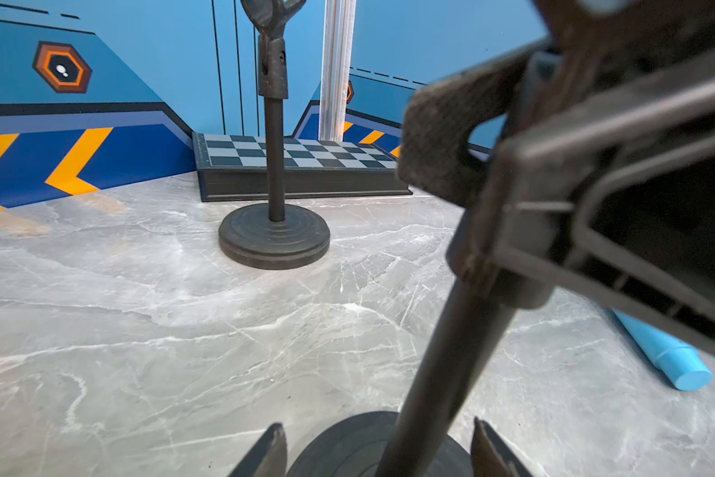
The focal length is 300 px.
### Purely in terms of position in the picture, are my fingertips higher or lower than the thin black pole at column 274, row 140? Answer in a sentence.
The fingertips are lower in the picture.

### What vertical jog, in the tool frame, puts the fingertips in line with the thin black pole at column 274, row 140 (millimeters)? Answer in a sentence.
The TCP, moving up or down in gripper coordinates to center on the thin black pole at column 274, row 140, needs to go 58 mm up.

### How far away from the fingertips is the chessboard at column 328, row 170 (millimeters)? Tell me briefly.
Distance from the fingertips to the chessboard: 388 mm.

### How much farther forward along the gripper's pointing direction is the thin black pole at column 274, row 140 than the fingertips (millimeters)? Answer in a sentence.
The forward distance from the fingertips along the approach axis to the thin black pole at column 274, row 140 is 238 mm.

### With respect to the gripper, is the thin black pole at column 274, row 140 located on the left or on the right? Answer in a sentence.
To bring the tool in line with the thin black pole at column 274, row 140, nudge it left.

